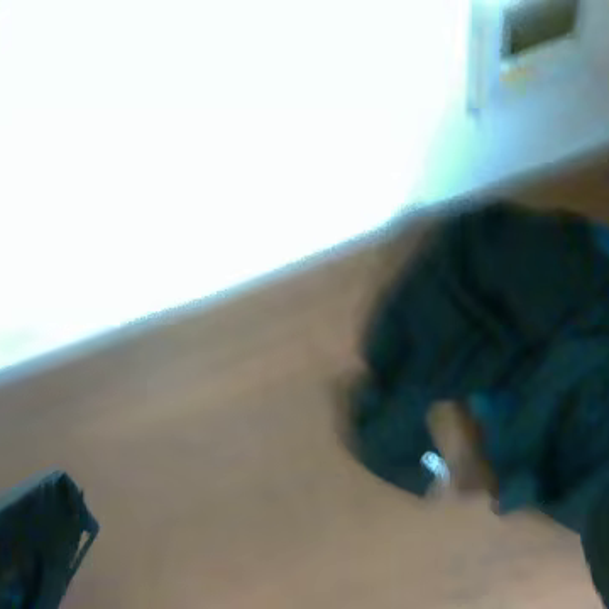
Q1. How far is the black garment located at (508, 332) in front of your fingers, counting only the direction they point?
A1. 38.3 centimetres

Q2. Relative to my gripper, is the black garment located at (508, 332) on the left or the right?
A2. right

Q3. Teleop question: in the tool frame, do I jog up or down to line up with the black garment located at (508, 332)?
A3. down

